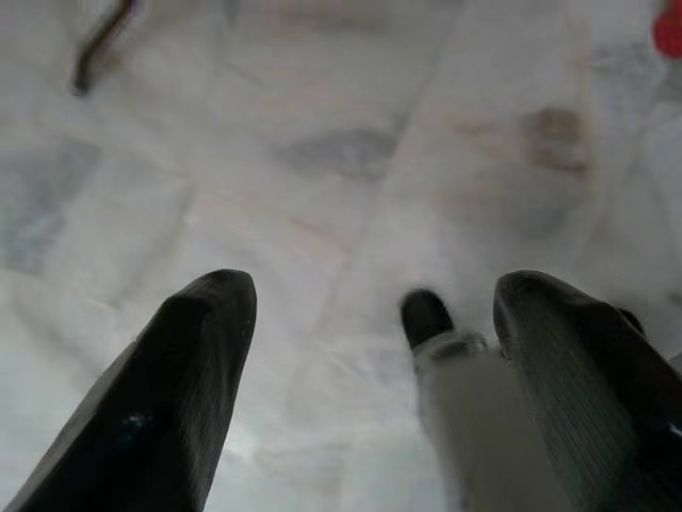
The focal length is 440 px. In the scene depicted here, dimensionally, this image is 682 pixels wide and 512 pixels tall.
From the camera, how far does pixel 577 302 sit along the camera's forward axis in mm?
75

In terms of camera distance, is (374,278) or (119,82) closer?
(374,278)

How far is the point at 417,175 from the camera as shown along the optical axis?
650 millimetres

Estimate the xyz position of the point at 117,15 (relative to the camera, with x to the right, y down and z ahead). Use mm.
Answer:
(-354, -374, 668)

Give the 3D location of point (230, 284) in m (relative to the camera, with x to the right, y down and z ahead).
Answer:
(-0.023, 0.006, 0.087)

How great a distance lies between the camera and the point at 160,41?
0.802m

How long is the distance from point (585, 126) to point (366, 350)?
46.3 centimetres

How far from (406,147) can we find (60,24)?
0.715 metres

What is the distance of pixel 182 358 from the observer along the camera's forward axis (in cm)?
6.1

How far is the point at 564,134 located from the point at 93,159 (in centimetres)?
81.1

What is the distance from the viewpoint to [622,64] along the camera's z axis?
0.631 meters

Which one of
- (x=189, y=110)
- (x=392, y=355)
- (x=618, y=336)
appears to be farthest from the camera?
(x=189, y=110)

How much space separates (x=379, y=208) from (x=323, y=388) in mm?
284

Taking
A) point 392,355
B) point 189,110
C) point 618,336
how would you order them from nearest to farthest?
point 618,336 < point 392,355 < point 189,110

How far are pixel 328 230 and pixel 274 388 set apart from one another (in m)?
0.254

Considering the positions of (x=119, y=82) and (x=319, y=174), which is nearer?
(x=319, y=174)

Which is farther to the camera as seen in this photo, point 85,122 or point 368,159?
point 85,122

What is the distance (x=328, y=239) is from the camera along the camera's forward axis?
2.152ft

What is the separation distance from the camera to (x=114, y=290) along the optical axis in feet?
2.360

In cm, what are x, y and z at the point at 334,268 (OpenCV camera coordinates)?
(-1.5, 2.0, 65.2)

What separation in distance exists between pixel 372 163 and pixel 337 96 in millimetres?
146

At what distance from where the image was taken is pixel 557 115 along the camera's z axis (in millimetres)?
638

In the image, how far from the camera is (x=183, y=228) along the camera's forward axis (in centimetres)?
71.3
